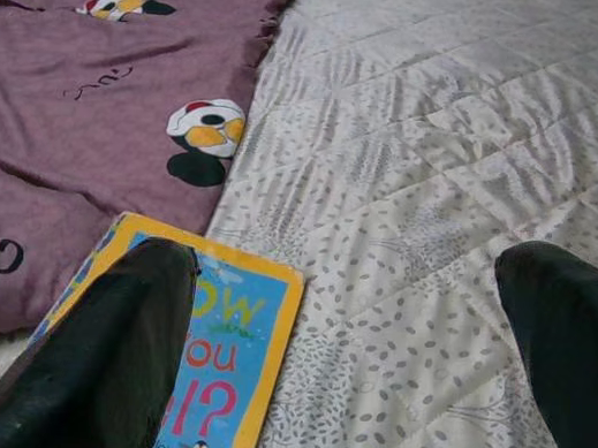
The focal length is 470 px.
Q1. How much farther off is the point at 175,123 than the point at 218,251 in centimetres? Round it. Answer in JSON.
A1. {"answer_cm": 11}

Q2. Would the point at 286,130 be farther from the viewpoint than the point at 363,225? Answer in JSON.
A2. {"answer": true}

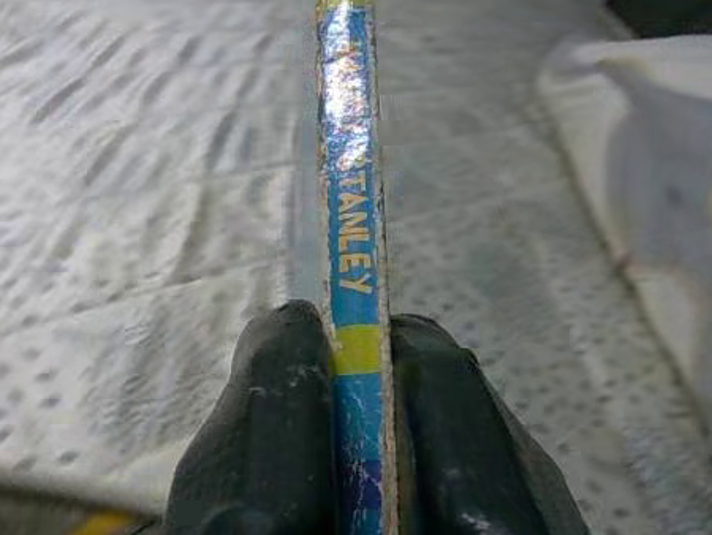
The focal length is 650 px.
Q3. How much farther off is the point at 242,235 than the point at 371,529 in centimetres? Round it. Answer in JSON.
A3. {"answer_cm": 38}

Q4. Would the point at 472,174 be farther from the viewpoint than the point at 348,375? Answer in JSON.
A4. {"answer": true}

